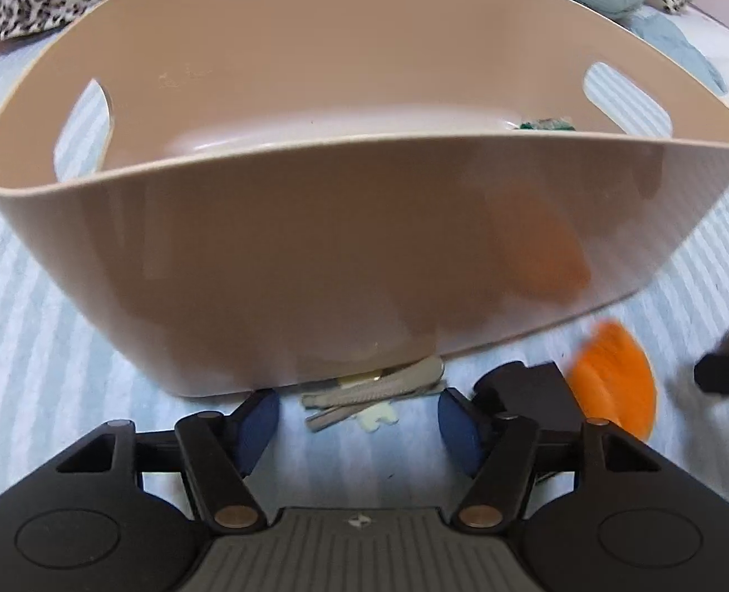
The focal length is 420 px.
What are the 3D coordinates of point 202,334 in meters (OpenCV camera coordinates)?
(-0.042, 0.010, 0.102)

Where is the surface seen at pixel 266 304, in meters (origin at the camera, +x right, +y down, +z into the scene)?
(-0.023, 0.002, 0.096)

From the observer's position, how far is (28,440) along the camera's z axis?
0.127 meters

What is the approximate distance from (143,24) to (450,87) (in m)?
0.206

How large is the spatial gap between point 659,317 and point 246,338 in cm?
21.2

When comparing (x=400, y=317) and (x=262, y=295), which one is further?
(x=400, y=317)

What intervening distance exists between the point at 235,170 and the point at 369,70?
0.225m

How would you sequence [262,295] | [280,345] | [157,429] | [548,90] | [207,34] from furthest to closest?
[548,90]
[207,34]
[157,429]
[280,345]
[262,295]

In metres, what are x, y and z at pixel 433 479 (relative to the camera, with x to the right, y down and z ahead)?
(0.025, 0.067, 0.140)

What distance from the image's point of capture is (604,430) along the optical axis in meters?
0.084

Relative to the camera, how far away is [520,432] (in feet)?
0.289

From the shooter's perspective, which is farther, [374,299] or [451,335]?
[451,335]

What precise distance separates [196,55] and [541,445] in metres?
0.251

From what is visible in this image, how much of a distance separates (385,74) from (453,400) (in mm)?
217

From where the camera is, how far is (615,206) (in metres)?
0.099

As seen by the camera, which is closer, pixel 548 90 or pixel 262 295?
pixel 262 295

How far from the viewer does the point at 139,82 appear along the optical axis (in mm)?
181

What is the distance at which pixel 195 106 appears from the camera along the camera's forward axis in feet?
0.734

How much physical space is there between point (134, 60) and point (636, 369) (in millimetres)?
285

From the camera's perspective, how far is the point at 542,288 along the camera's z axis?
0.434 ft

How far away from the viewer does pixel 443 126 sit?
0.887ft

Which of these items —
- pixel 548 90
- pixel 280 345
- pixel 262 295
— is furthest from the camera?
pixel 548 90

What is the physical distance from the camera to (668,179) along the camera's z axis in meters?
0.096
